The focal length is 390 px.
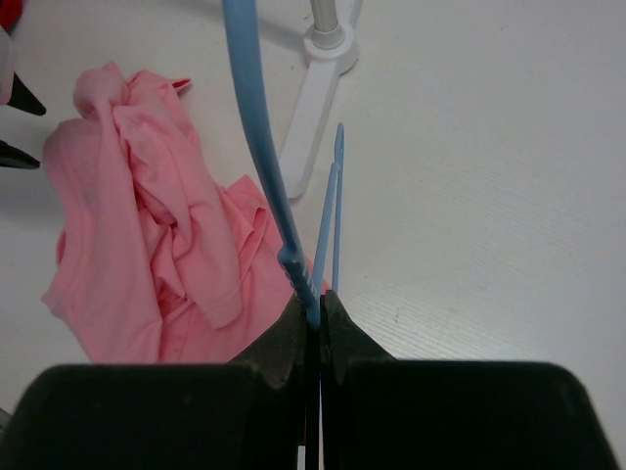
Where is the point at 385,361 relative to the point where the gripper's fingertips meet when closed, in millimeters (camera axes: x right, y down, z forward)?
(8, -12, -115)

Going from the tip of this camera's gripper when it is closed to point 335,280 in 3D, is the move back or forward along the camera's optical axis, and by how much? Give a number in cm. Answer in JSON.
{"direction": "forward", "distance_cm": 20.5}

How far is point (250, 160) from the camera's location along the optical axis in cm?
40.0

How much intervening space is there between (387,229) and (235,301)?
15.4cm

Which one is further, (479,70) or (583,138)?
(479,70)

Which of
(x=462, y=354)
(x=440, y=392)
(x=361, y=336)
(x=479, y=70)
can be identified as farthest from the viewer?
(x=479, y=70)

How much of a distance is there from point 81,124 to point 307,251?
0.22m

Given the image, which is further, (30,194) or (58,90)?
(58,90)

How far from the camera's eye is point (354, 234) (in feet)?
1.20

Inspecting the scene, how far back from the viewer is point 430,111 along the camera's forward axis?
0.40 metres

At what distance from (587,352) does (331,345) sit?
32.4 centimetres

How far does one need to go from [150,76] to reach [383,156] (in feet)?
0.89

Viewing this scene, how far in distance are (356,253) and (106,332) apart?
229mm

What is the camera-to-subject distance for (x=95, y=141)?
1.005 ft

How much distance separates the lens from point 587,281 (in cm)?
33.2

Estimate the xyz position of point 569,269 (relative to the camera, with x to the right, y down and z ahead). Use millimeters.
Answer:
(223, 28, 336)

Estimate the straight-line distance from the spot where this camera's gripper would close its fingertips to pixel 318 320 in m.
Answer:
0.04

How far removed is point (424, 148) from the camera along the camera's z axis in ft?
1.26

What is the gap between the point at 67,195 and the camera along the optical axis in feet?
1.05

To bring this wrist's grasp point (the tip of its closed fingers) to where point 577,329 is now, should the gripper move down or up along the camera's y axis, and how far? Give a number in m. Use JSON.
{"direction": "down", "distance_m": 0.054}

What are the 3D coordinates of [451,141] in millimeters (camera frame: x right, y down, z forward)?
(134, -96, 385)

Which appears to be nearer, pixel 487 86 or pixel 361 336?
pixel 361 336

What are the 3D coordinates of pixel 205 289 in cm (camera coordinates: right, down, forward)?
(-9.4, 4.3, 32.2)

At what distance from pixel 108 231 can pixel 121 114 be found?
9.4cm

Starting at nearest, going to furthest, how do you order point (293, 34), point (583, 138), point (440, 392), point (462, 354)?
point (440, 392) < point (462, 354) < point (583, 138) < point (293, 34)

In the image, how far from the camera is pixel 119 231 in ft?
1.00

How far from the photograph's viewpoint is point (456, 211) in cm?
36.2
